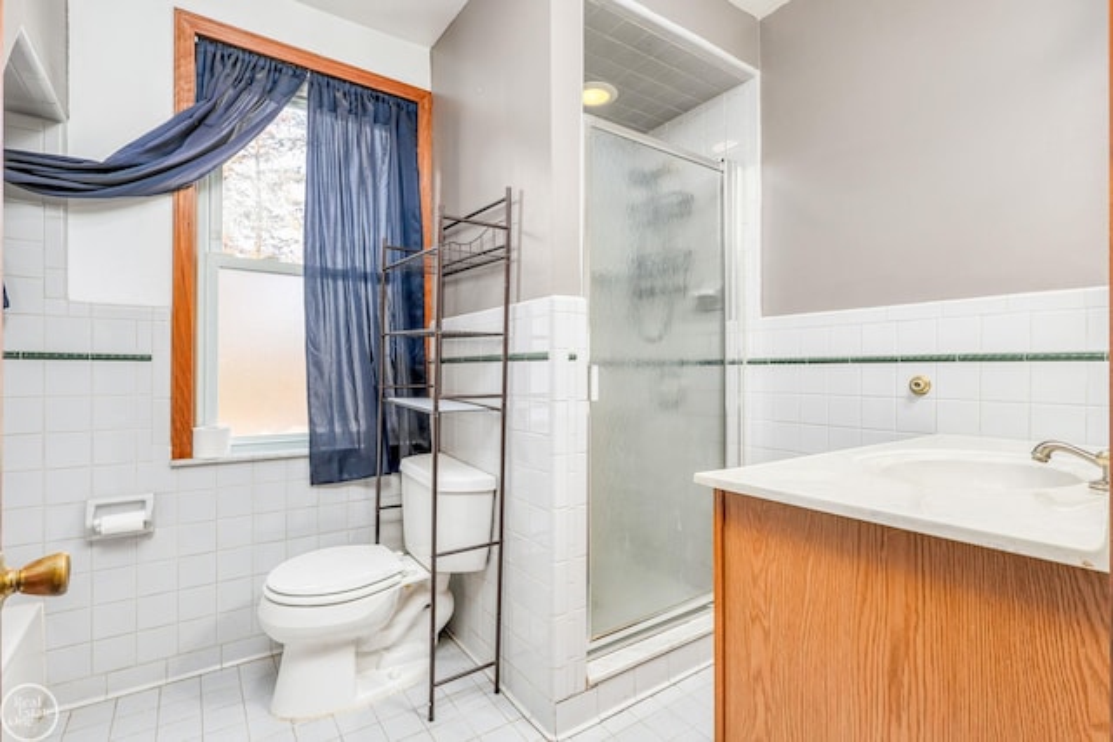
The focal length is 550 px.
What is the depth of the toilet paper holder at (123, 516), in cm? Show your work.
Opposite edges: (84, 520), (153, 513)
True size ≈ 21.3 cm
Size in pixels = √((153 − 84)² + (520 − 513)²) = 69 px
Distance = focal length × true size ÷ size in pixels = 550 × 21.3 ÷ 69 = 169.8 cm
